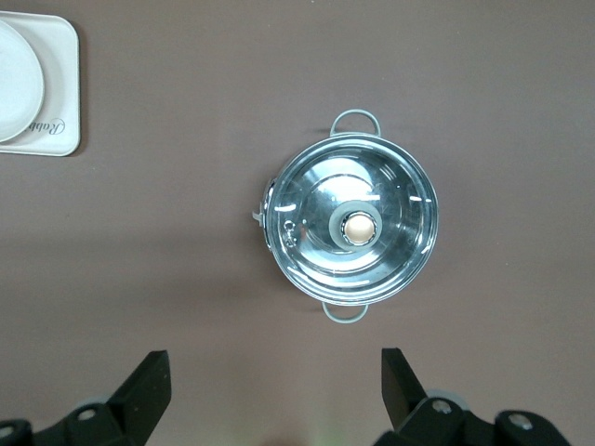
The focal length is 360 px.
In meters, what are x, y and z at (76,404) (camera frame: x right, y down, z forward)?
(-0.416, 0.336, 0.664)

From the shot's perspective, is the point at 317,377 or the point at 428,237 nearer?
the point at 428,237

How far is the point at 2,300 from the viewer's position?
0.637 m

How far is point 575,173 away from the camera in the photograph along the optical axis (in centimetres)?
63.3

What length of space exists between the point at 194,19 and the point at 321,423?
0.754 m

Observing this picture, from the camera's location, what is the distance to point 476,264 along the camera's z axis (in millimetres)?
651

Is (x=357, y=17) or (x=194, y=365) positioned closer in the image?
(x=357, y=17)

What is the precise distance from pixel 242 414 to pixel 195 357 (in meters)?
0.144

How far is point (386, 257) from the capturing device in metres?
0.559

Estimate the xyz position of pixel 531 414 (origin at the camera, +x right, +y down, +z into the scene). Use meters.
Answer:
(0.063, 0.052, 0.097)

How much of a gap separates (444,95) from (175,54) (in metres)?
0.458

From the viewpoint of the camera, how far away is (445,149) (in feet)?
2.043

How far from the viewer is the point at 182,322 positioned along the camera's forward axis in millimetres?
652

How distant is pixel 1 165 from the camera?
60.7 centimetres

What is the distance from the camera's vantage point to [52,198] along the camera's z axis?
24.27 inches

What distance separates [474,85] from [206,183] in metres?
0.489
